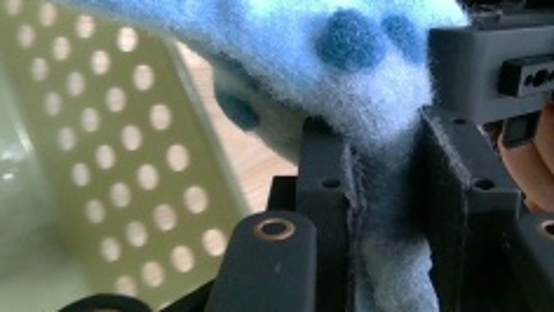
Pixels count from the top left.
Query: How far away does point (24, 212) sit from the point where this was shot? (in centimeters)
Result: 20
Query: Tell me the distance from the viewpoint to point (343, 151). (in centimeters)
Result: 9
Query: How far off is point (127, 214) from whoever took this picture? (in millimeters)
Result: 185
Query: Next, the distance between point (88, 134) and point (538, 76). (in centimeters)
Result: 15
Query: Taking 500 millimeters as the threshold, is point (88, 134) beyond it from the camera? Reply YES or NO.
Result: NO
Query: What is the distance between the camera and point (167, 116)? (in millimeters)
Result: 171
